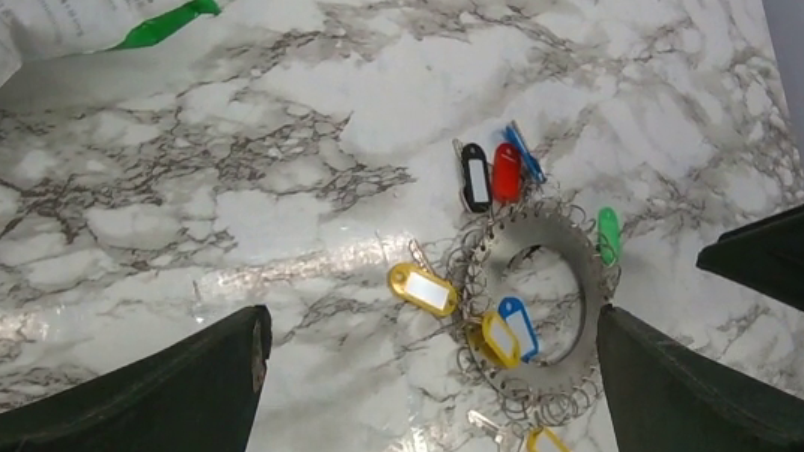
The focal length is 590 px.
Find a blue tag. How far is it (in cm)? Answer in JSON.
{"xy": [514, 313], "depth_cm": 41.0}
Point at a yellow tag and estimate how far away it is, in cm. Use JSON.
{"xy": [413, 285], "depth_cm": 36.5}
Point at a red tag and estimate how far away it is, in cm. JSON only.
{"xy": [506, 168], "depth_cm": 42.2}
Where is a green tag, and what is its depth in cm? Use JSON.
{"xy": [610, 238], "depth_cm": 47.6}
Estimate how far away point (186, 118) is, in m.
0.306
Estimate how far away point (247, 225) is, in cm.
31.6
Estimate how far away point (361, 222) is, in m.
0.355
